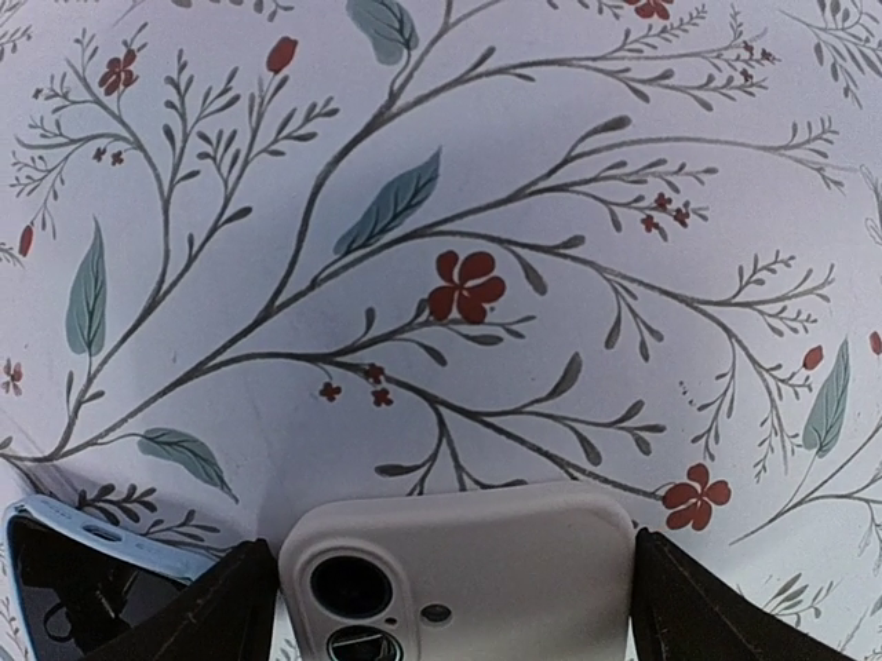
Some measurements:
To line the gripper up with the dark phone near (84, 598), it needs to move ten centimetres left.
The camera sees the dark phone near (84, 598) at a depth of eight centimetres.
